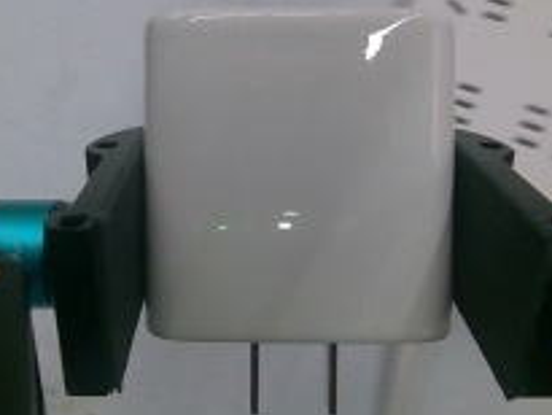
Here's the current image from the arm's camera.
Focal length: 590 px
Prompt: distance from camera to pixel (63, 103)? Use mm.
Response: 268

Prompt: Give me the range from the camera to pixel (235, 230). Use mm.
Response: 93

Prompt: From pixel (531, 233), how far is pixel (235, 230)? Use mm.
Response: 42

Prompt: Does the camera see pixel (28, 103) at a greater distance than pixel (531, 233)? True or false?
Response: true

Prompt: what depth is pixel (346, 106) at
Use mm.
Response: 91

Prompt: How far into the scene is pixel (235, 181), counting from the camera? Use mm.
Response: 92

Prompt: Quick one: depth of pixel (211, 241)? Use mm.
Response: 93

